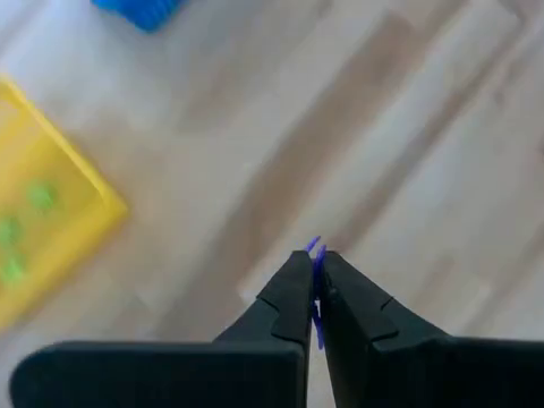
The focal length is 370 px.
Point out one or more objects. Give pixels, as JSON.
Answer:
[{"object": "purple spider", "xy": [316, 258]}]

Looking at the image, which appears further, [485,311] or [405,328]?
[485,311]

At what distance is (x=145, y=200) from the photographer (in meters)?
0.27

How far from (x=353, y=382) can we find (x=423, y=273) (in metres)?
0.20

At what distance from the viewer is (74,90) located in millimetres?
289

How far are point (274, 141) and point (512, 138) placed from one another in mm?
166

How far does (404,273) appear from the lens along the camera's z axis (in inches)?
9.75

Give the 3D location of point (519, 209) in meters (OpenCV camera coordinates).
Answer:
(0.168, 0.003, 0.243)

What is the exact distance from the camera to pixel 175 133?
27.6cm

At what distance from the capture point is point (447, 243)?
246mm

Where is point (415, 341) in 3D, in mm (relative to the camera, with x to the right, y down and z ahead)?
(23, 22, 58)

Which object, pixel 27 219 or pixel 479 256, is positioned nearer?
pixel 479 256

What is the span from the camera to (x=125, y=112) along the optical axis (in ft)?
0.93

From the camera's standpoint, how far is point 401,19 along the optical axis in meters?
0.27

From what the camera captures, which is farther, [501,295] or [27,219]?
[27,219]

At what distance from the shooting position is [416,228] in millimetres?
250

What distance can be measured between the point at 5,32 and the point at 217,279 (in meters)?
0.26

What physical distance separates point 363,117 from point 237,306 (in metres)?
0.16
